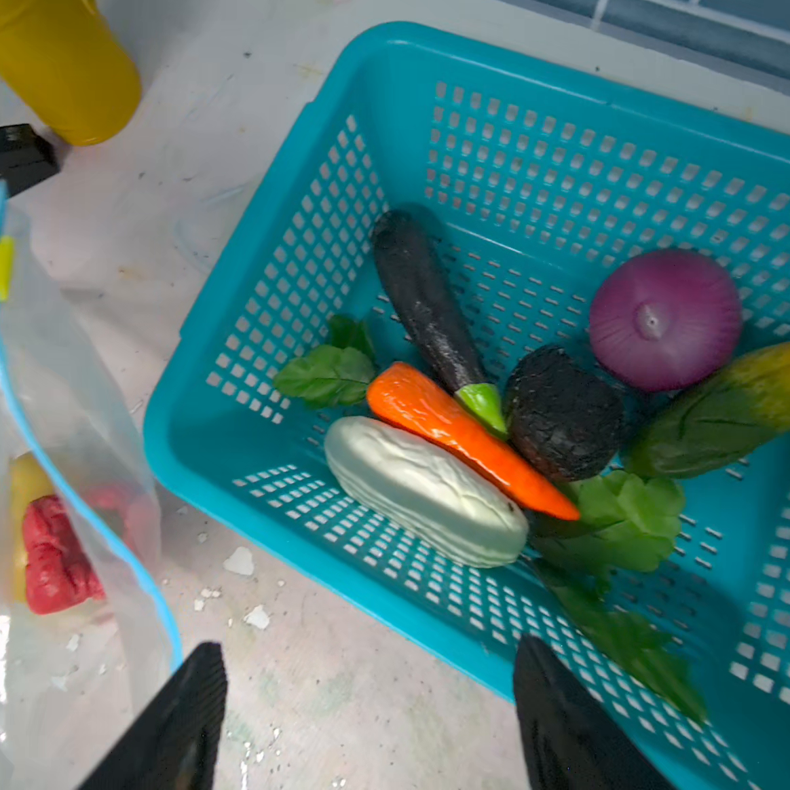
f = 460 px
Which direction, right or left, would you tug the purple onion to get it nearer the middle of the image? left
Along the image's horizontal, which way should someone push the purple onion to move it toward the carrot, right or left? left
